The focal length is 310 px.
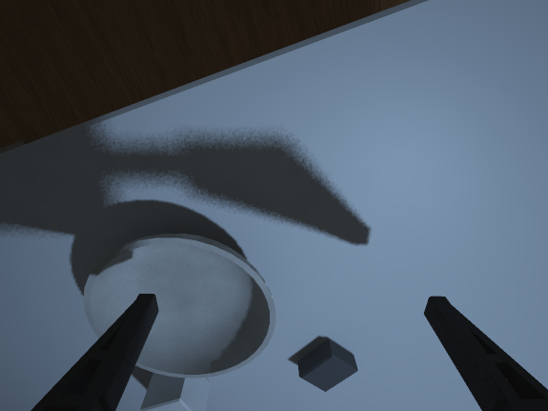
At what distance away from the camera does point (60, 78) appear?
32.63 inches

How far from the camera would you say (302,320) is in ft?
0.604

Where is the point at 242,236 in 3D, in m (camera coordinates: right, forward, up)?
(-0.016, 0.157, -0.016)

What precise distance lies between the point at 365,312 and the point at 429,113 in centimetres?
11.4

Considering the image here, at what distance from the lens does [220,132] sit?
134 millimetres

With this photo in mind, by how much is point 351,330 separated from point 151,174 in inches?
5.76

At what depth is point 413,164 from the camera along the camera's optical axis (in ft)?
0.466

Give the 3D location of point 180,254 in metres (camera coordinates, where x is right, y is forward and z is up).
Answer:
(-0.048, 0.156, -0.025)

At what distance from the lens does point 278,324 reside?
0.185 metres

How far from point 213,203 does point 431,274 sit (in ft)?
0.406

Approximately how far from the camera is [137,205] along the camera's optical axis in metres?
0.148

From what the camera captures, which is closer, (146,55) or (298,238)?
(298,238)

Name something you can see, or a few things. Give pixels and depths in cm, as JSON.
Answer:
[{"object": "block", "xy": [175, 401], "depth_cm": 17.3}, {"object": "bowl", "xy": [192, 303], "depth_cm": 17.1}]

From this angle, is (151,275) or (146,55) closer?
(151,275)

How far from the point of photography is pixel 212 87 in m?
0.126

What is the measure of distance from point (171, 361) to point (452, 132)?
0.604 ft

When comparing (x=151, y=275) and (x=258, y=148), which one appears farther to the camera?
(x=151, y=275)

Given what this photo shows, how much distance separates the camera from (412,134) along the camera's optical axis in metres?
0.136
